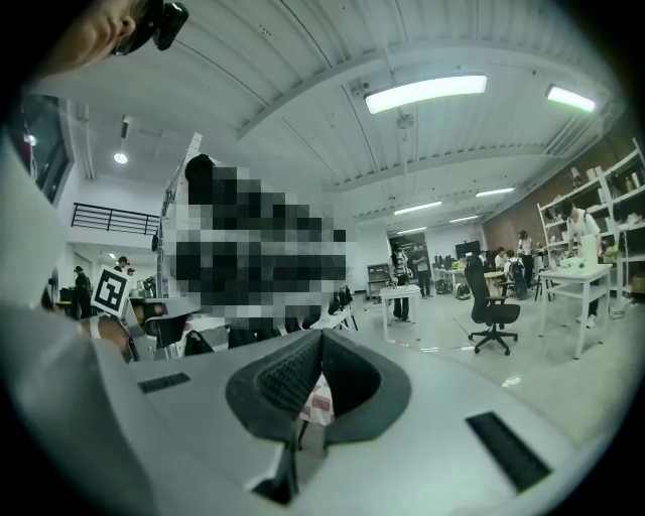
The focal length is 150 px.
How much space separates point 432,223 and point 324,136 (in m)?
4.56

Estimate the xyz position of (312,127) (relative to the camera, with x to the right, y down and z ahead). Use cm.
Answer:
(-11.7, -155.9, 151.6)

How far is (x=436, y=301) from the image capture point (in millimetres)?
3447

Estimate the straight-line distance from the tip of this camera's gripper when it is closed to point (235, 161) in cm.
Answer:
242.0

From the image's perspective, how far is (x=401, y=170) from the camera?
2.30m

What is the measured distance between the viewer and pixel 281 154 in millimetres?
1903

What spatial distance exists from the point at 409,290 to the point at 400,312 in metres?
1.09

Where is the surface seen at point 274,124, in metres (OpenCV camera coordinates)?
(-0.554, -1.522, 1.387)

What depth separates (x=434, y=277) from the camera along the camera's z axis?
4.49 meters

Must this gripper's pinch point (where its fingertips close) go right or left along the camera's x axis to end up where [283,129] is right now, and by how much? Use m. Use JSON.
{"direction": "left", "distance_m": 0.460}

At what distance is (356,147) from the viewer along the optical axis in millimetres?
1908

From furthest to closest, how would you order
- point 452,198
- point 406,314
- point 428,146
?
point 452,198
point 406,314
point 428,146

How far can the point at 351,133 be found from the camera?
5.414ft

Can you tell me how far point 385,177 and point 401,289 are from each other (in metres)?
1.98

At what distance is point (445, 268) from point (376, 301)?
101.65 inches

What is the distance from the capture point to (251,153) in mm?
1709

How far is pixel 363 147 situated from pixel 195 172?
2183mm

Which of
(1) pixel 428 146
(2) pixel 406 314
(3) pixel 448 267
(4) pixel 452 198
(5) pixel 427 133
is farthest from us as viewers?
(3) pixel 448 267

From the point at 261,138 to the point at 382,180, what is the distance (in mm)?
2080

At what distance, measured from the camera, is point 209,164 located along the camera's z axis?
0.57m

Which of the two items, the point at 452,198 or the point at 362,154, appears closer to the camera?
the point at 362,154

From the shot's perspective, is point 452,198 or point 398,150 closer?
point 398,150

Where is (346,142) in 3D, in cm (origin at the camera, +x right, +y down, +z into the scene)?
(32.7, -157.4, 180.8)

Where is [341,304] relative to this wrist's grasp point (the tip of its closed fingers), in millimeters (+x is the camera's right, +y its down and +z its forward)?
(231, 539, 1670)

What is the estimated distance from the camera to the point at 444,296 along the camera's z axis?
3.70m

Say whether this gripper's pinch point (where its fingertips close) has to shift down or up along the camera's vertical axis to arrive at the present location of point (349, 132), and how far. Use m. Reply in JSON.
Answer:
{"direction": "up", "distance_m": 1.647}
